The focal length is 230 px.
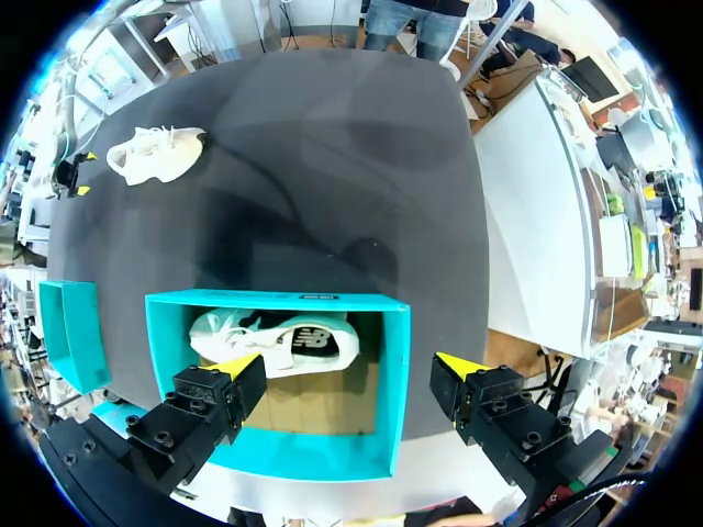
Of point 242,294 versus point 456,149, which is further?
point 456,149

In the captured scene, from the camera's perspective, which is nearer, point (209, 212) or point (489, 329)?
point (209, 212)

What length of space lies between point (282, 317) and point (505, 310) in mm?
1072

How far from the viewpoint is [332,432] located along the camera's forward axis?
1.257 feet

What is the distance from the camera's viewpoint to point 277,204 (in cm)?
39.8

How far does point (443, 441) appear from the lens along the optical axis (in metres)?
0.409

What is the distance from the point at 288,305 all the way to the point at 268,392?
0.246 metres

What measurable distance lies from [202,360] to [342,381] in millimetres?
280

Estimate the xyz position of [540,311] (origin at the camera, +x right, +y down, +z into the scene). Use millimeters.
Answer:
(790, 175, 708)

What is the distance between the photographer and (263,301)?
10.40 inches

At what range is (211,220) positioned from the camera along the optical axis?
38.7 cm

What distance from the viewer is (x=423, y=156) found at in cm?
42.3

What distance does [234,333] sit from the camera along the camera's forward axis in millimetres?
298

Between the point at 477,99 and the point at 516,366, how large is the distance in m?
2.044

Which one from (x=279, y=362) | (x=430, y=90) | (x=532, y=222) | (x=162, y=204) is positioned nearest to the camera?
(x=279, y=362)

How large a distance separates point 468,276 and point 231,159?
535 millimetres

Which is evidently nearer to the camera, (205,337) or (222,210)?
(205,337)

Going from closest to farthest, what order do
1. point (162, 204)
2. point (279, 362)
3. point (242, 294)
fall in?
point (279, 362), point (242, 294), point (162, 204)

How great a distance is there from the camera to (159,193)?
0.376m

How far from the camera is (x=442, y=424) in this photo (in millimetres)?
410

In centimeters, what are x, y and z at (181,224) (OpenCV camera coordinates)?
(-34.5, -9.1, 38.1)

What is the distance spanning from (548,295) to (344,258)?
0.853 m

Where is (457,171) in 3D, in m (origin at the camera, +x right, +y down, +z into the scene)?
(0.230, -0.208, 0.428)
